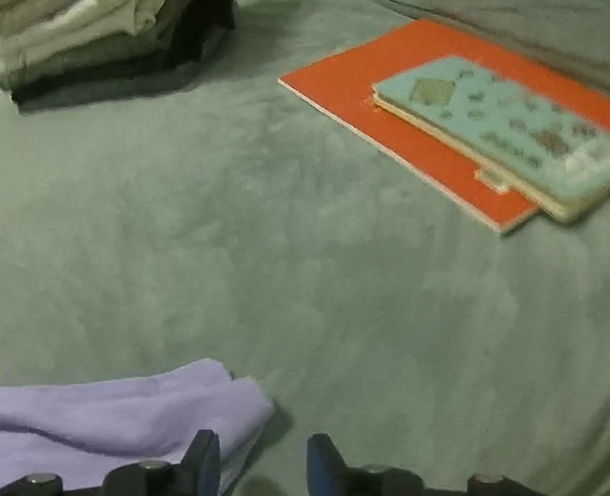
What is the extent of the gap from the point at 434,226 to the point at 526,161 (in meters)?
0.068

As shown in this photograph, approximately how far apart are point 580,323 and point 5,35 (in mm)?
509

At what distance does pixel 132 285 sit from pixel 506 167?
20.7 cm

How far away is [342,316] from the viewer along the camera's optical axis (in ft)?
0.719

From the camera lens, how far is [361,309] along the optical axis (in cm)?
22.1

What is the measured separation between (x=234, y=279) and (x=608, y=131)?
242mm

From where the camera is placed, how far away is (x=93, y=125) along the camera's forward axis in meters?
0.408

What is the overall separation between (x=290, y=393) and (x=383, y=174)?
0.477 feet

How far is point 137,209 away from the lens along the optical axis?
30.0cm

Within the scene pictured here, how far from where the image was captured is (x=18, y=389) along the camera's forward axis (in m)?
0.201

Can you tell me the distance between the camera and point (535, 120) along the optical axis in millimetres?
290

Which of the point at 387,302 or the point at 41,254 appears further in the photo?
the point at 41,254

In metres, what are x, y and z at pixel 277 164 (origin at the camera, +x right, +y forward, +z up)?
(-0.016, 0.311, 0.051)

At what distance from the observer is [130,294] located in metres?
0.248

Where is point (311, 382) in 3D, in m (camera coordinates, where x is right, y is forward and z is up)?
(0.003, 0.198, -0.052)

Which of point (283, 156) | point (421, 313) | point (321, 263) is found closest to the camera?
point (421, 313)

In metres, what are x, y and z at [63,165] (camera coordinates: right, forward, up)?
(-0.182, 0.365, 0.068)

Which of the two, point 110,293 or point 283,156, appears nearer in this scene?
point 110,293

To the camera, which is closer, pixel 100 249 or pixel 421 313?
pixel 421 313

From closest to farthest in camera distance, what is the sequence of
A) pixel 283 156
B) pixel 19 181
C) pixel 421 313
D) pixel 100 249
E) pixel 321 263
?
pixel 421 313 < pixel 321 263 < pixel 100 249 < pixel 283 156 < pixel 19 181

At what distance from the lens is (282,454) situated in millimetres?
178

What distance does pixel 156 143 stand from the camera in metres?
0.359

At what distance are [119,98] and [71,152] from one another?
0.087 meters
